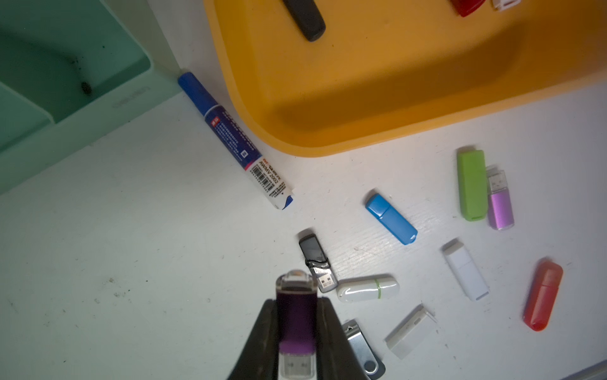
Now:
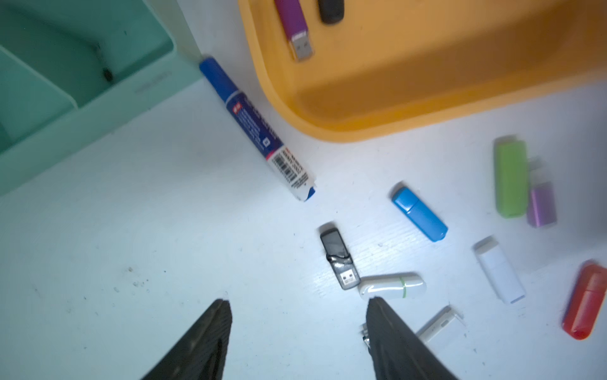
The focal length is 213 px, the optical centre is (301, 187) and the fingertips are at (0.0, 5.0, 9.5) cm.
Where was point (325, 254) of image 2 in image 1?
[303, 259]
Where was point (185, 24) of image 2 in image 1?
[163, 39]
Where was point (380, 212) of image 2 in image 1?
[355, 218]
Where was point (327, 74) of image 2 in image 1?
[303, 88]
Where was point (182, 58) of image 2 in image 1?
[160, 74]
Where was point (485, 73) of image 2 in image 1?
[447, 89]
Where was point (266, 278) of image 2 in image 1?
[247, 284]
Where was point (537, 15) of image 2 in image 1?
[490, 38]
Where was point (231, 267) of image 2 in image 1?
[212, 274]
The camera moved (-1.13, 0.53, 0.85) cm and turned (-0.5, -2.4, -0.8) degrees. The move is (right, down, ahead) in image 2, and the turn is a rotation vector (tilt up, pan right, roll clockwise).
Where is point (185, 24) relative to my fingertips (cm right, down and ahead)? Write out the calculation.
Match in image 1: (163, 39)
Lens distortion: small
With the camera's turn undone = (163, 39) rotated by (0.5, 2.4, 0.8) degrees = (177, 38)
Shift in y = 38 − 24 = 14 px
Pixels from centre = 38 − 187 = -149 px
Depth = (focal length × move down − pixels from centre × move ahead) ÷ shift = (213 × 0.53 − (-149) × 0.85) ÷ 14 = (112.89 − (-126.65)) ÷ 14 = 239.54 ÷ 14 = 17.1 cm
Right of the camera ≈ -9.3 cm
Down from the camera ≈ -12.3 cm
Offset = (right, down, depth) − fingertips = (-9.3, -12.3, 17.1) − (0.0, 5.0, 9.5) = (-9.3, -17.3, 7.6) cm
If I closed now, would that point be between the fingertips? no
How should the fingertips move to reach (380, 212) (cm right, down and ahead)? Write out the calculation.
Match in image 1: (355, 218)
Lens distortion: small
With the camera's turn undone = (355, 218) rotated by (0.5, 2.4, 0.8) degrees = (364, 217)
Shift in x = 364 − 380 = -16 px
Pixels from centre = 364 − 301 = 63 px
Depth = (focal length × move right − pixels from centre × move ahead) ÷ shift = (213 × (-1.13) − 63 × 0.85) ÷ (-16) = (-240.69 − 53.55) ÷ (-16) = -294.24 ÷ (-16) = 18.4 cm
Right of the camera ≈ 6.9 cm
Down from the camera ≈ 2.0 cm
Offset = (right, down, depth) − fingertips = (6.9, 2.0, 18.4) − (0.0, 5.0, 9.5) = (6.9, -3.0, 8.9) cm
If I closed now, would that point be between the fingertips? no
